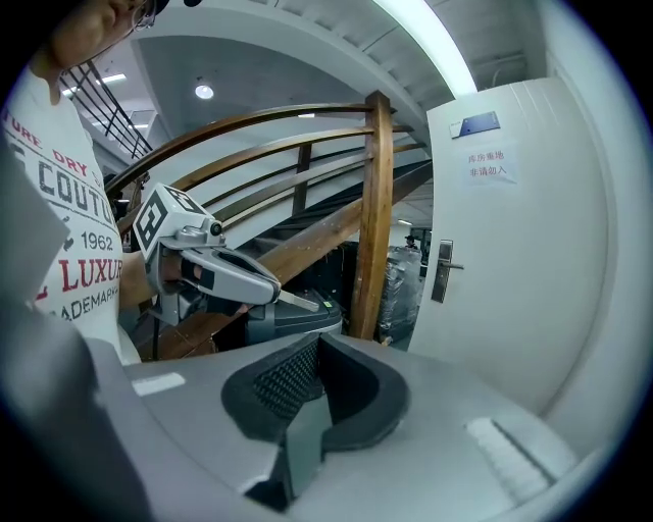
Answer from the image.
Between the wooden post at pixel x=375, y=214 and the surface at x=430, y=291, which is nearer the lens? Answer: It's the surface at x=430, y=291.
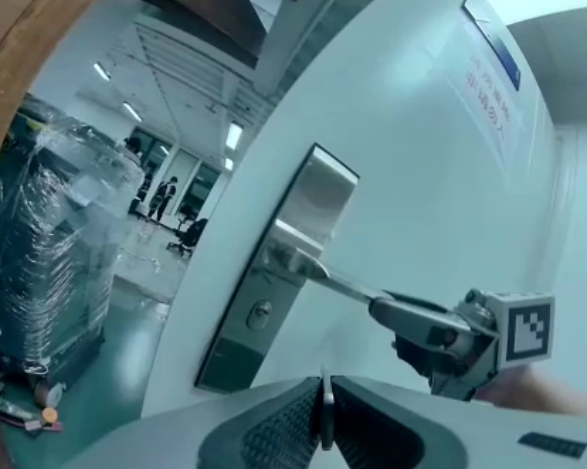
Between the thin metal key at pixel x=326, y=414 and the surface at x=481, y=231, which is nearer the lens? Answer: It's the thin metal key at pixel x=326, y=414.
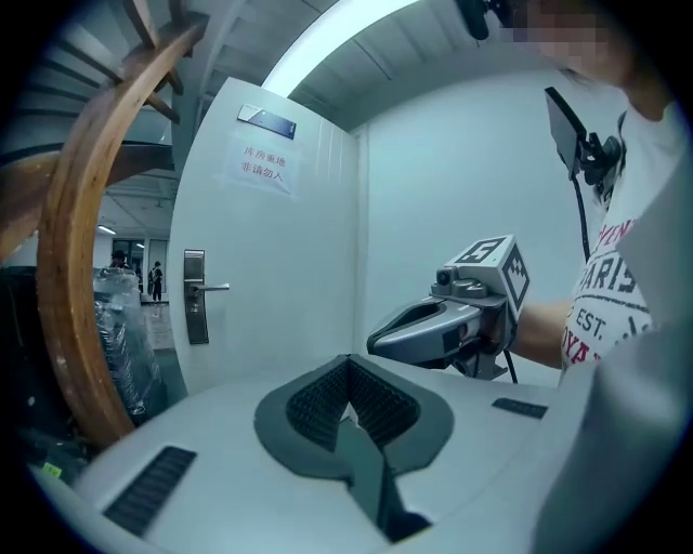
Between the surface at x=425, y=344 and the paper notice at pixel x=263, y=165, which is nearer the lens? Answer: It's the surface at x=425, y=344.
